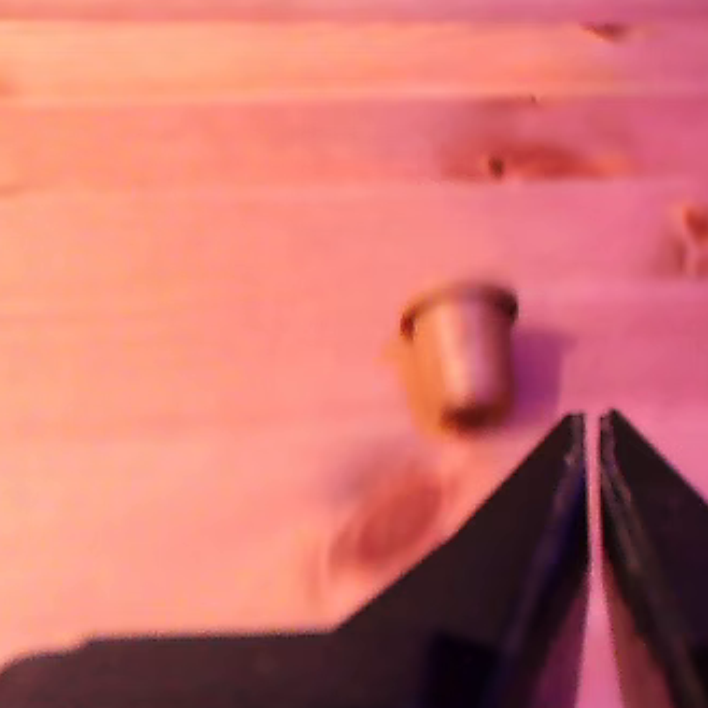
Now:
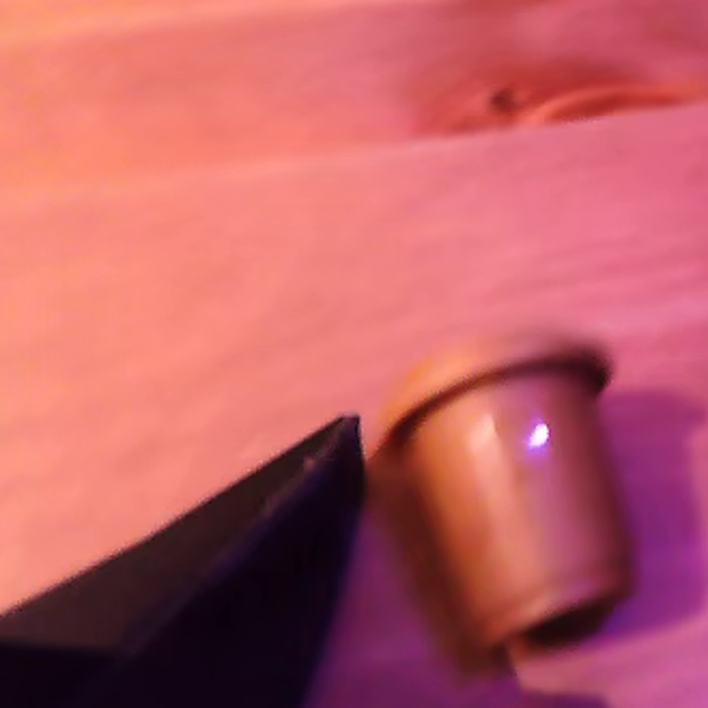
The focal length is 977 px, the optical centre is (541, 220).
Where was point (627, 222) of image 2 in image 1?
[556, 242]
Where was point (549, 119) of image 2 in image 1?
[524, 178]
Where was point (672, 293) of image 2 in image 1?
[573, 282]
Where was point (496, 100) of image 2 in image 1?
[493, 163]
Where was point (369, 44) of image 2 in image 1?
[422, 123]
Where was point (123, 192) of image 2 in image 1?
[273, 195]
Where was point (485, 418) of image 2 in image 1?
[449, 314]
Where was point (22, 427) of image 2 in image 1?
[217, 308]
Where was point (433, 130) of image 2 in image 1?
[453, 178]
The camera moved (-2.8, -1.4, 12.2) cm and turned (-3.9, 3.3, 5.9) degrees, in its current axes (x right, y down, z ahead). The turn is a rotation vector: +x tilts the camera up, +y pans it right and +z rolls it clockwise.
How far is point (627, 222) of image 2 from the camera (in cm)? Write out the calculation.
In image 1: (556, 242)
Lens distortion: small
Corrected for the turn = (556, 242) rotated by (3.9, -3.3, -5.9) degrees = (499, 177)
Parallax in x = 499 - 627 = -128 px
Pixels from centre = 499 - 541 = -42 px
Depth = (focal length * move right - pixels from centre * move ahead) / parallax = (977 * (-2.8) - (-42) * 12.2) / (-128) = (-2735.6 - (-512.4)) / (-128) = -2223.2 / (-128) = 17.4 cm
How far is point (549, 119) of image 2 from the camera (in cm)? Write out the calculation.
In image 1: (524, 178)
Lens distortion: small
Corrected for the turn = (524, 178) rotated by (3.9, -3.3, -5.9) degrees = (460, 116)
Parallax in x = 460 - 549 = -89 px
Pixels from centre = 460 - 541 = -81 px
Depth = (focal length * move right - pixels from centre * move ahead) / parallax = (977 * (-2.8) - (-81) * 12.2) / (-89) = (-2735.6 - (-988.2)) / (-89) = -1747.4 / (-89) = 19.6 cm
